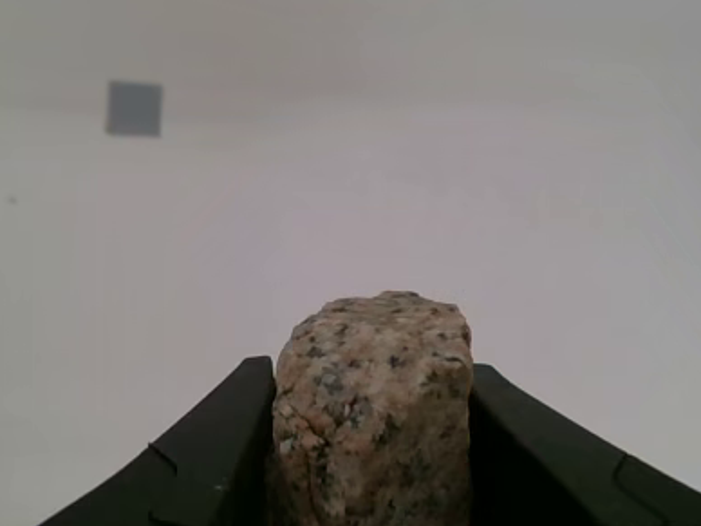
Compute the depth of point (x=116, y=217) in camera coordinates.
Approx. 0.304 m.
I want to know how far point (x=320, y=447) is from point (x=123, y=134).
Approx. 0.258 m.
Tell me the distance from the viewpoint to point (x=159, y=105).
Approx. 0.314 m.
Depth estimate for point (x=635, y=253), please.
Approx. 0.364 m.
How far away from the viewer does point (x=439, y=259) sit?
Approx. 0.338 m.
